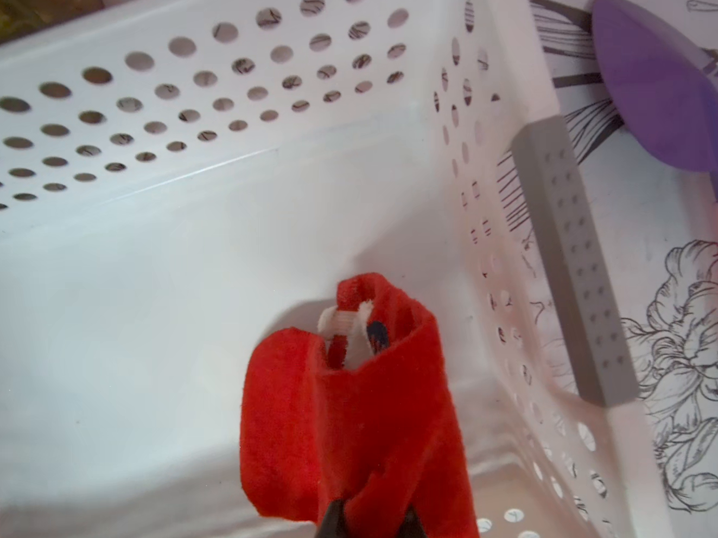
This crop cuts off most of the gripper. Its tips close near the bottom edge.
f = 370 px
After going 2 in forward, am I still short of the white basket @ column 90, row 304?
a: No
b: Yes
b
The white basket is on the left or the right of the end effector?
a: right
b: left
b
